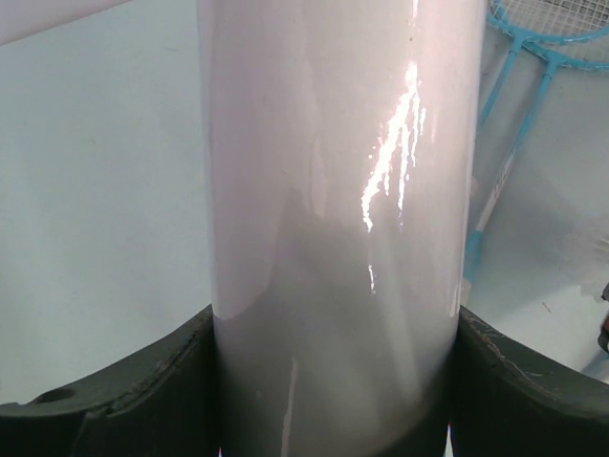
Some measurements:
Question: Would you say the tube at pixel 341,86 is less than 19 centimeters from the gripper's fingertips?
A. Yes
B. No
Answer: A.

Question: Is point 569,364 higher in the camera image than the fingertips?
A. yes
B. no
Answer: B.

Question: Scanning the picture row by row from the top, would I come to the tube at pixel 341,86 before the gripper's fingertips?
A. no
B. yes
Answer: B.

